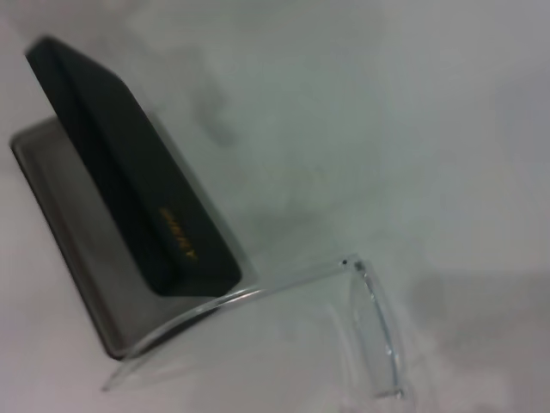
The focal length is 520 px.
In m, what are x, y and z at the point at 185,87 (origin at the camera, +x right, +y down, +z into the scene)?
(-0.065, -0.082, 0.357)

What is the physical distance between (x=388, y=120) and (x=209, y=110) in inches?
4.70

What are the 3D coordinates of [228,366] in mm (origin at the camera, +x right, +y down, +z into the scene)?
(-28, 84, 277)

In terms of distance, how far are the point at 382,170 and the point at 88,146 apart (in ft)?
0.574

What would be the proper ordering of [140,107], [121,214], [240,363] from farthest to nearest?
[140,107]
[240,363]
[121,214]

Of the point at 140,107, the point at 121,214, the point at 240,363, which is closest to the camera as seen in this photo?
the point at 121,214

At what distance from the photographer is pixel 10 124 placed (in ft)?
1.126

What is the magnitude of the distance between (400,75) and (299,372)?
0.687 feet

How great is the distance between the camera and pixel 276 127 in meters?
0.343

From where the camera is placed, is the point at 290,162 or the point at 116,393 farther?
the point at 290,162

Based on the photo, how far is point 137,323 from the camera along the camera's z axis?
0.286 metres

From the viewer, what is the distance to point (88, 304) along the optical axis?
29.1 centimetres

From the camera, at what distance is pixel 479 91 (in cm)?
35.3

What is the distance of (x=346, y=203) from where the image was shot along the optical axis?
31.9 cm

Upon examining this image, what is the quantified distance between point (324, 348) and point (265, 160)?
0.402 ft

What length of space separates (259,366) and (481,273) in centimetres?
13.6

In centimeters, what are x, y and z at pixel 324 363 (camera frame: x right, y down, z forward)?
(2.3, 8.3, 27.7)

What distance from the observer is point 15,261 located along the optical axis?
0.302 m

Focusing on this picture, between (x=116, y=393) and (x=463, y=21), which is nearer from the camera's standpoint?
(x=116, y=393)

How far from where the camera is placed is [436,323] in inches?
11.28

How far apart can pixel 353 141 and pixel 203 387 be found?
17.5 cm

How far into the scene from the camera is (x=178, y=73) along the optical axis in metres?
0.362
